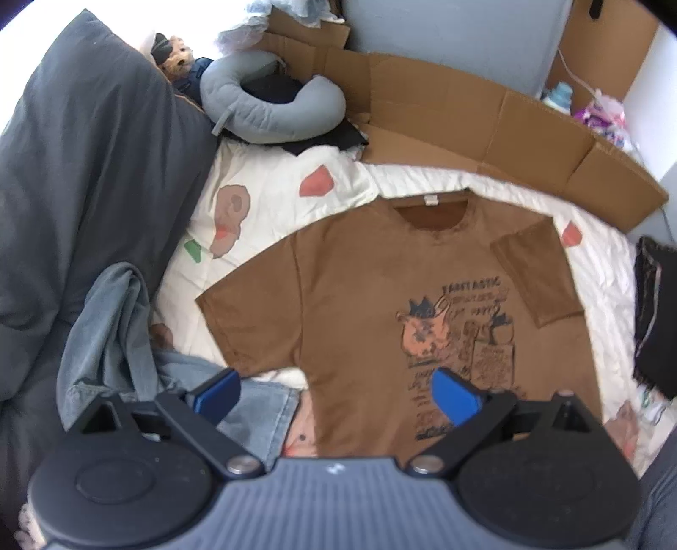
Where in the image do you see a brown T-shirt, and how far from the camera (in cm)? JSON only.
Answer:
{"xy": [360, 296], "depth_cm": 52.4}

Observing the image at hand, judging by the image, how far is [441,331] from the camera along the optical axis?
50.0 cm

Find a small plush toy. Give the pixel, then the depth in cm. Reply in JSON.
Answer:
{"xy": [177, 59], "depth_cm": 41.8}

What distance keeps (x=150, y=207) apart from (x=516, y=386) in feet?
2.31

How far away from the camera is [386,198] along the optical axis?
1.923 feet

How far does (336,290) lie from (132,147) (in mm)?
427

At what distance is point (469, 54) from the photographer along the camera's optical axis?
0.45 m

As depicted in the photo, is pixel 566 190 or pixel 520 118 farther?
pixel 566 190

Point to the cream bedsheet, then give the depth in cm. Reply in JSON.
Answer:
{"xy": [271, 198], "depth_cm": 55.7}

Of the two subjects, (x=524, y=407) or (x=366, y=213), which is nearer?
(x=524, y=407)

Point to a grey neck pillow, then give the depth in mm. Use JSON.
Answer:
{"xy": [271, 110], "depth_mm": 500}

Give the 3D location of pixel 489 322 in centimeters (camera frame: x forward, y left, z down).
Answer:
(49.7, -26.8, 3.7)

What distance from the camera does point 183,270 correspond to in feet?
1.85

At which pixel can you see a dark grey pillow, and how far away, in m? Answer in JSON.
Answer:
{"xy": [84, 169], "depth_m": 0.325}

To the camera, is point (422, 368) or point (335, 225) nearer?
point (422, 368)

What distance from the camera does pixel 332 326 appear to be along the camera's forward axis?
50.9 centimetres

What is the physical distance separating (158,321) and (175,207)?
21.8 cm

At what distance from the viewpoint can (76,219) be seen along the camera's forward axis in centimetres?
34.2

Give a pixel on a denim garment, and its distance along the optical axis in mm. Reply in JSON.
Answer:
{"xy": [126, 338], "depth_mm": 427}

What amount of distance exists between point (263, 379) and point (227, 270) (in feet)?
0.68

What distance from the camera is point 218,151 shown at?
55.0 centimetres

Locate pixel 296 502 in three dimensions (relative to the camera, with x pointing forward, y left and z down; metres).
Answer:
(0.051, 0.007, 0.039)

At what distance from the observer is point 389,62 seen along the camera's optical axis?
51.4 cm
